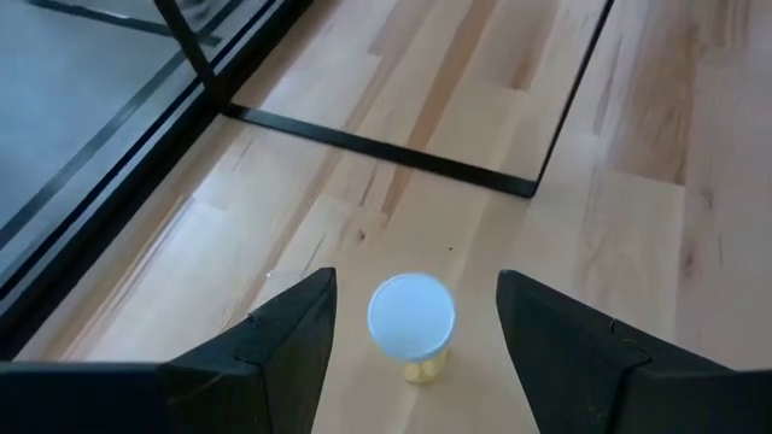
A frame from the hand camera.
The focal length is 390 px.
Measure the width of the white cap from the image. 0.025 meters.
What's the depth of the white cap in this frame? 0.115 meters.
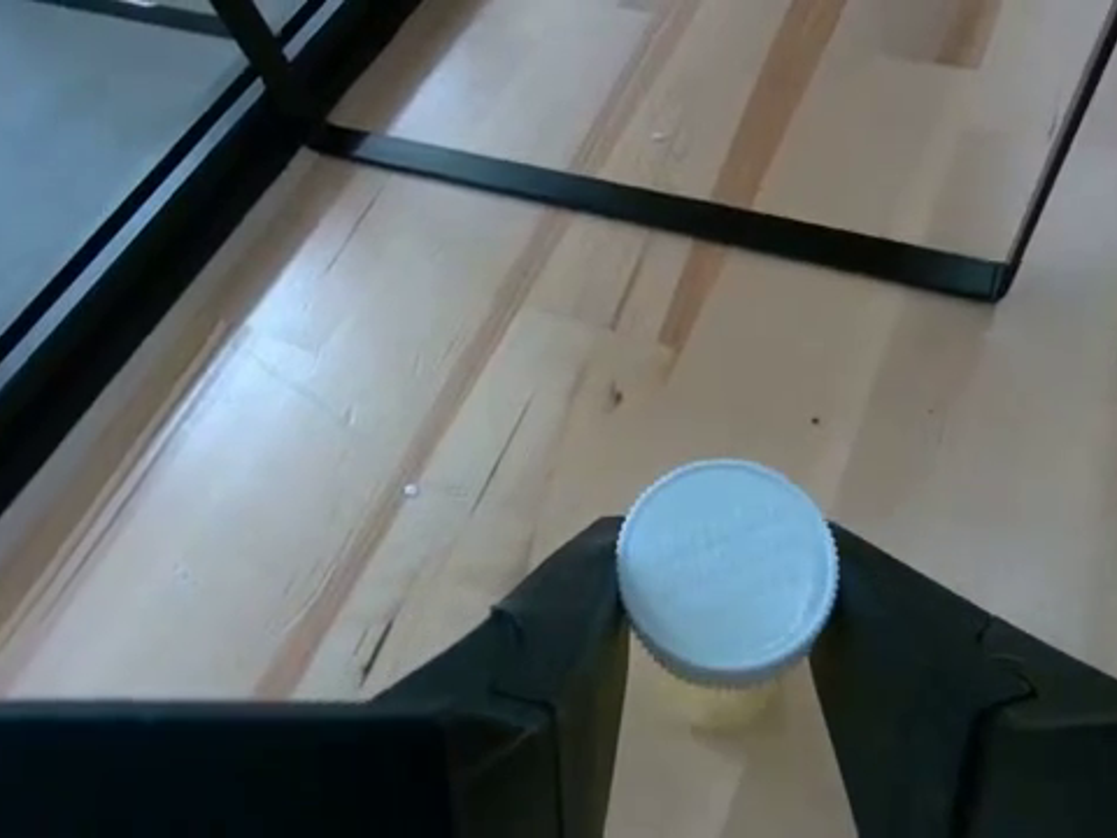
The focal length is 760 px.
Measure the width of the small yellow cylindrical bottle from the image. 0.026 meters.
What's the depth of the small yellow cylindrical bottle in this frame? 0.086 meters.
